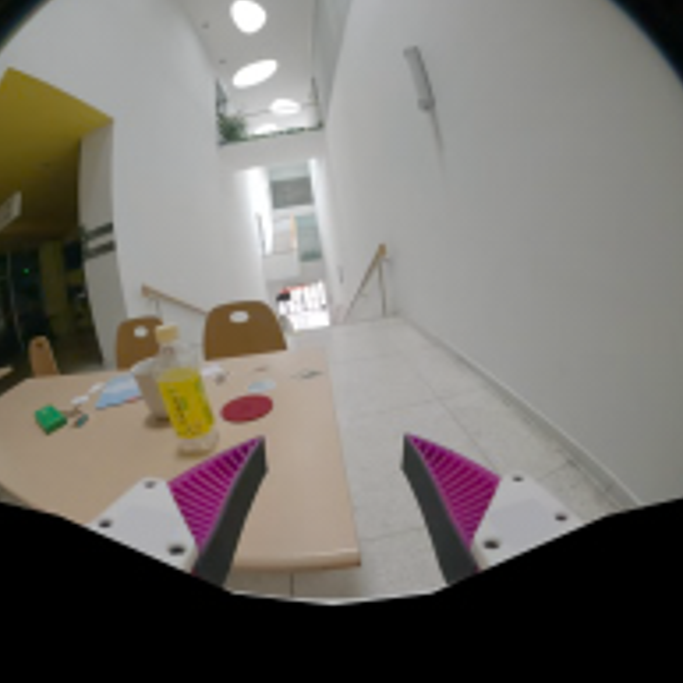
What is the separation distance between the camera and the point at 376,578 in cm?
79.7

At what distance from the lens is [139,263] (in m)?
3.157

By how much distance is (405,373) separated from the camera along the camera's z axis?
96.03 inches

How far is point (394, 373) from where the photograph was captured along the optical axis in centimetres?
246.8

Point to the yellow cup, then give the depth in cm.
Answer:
(182, 394), 35.5 cm

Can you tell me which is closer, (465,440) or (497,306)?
(465,440)

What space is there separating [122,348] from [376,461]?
1.309 meters

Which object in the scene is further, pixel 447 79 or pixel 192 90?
pixel 192 90

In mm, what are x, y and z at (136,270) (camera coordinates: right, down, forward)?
(-2495, -830, 3093)

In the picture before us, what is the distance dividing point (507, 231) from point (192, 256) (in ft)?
14.710

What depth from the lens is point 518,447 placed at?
1.318 metres

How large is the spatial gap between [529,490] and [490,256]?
1.905 metres

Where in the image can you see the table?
[79, 461]

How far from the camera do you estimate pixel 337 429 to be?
40.8 cm

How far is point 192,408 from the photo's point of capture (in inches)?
14.38

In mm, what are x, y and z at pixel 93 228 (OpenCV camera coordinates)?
(-2926, -1292, 2568)

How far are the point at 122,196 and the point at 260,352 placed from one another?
3.182 metres

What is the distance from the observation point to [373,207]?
3758 millimetres

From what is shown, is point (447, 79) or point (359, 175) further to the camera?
point (359, 175)
